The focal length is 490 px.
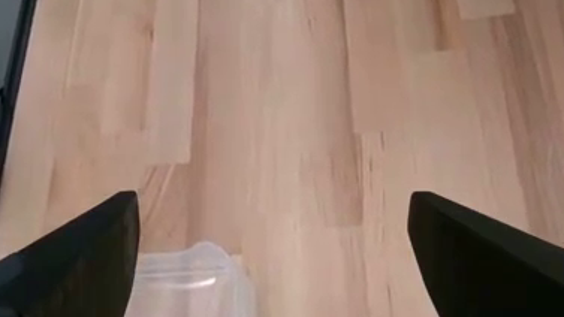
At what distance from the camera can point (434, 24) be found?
1.345ft

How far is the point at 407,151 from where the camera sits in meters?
0.381

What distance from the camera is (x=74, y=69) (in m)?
0.468

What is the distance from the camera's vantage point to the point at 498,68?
389 millimetres

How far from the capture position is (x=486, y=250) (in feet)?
0.275

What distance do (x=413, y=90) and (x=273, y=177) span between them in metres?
0.132

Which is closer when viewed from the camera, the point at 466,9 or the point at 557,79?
the point at 557,79

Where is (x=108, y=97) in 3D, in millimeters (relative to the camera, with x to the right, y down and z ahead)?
(-167, -58, 449)

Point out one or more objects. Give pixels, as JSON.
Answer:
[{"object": "loose clear basket", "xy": [187, 304]}]

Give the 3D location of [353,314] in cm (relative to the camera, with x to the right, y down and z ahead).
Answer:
(4.9, 10.9, 35.3)

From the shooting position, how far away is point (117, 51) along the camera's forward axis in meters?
0.465

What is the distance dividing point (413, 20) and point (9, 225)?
40.4 centimetres

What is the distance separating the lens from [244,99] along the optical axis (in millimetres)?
421

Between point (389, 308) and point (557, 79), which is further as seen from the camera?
point (557, 79)

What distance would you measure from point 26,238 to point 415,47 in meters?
0.377

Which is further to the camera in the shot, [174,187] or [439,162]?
[174,187]

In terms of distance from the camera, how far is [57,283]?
6.4 cm

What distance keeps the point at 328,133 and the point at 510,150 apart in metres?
0.133
